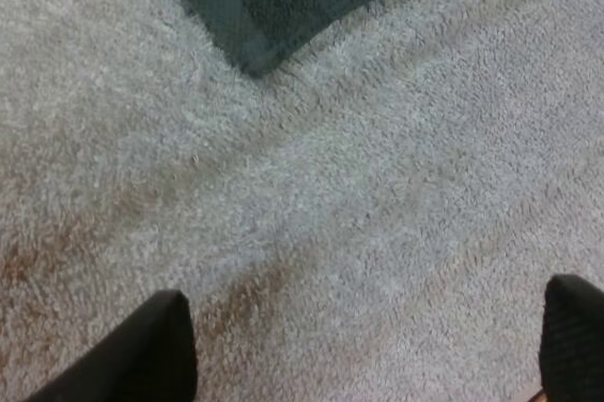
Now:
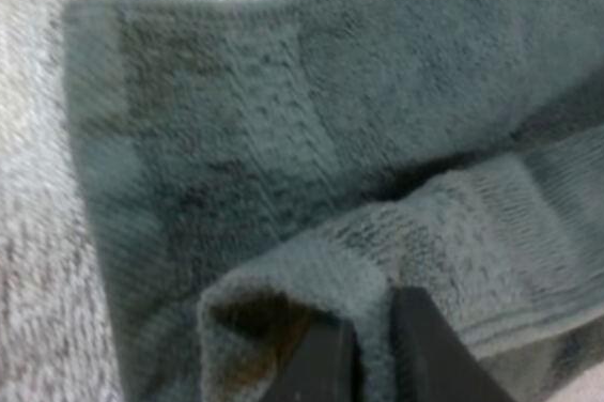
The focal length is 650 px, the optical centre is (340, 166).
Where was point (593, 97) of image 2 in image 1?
out of view
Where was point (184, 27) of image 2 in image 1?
out of view
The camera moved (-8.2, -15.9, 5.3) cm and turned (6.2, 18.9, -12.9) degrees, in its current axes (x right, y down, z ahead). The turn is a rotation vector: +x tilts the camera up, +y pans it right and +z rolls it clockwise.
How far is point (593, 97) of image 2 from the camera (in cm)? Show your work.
In image 1: out of view, so can't triangulate
Depth by eye ≈ 19.1 cm
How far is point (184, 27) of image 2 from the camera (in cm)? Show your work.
In image 1: out of view, so can't triangulate
Depth by eye ≈ 11.4 cm
